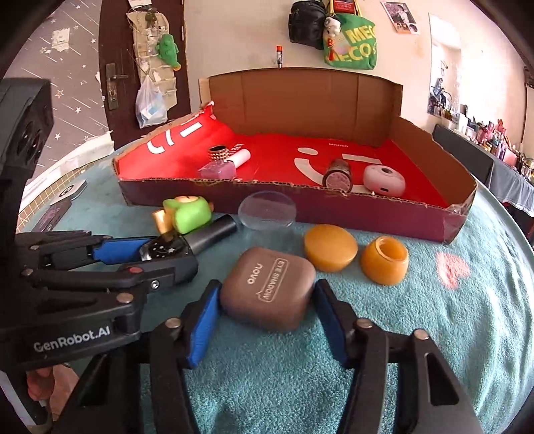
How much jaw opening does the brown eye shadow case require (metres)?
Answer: 0.046 metres.
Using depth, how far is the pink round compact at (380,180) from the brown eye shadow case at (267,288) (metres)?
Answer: 0.169 metres.
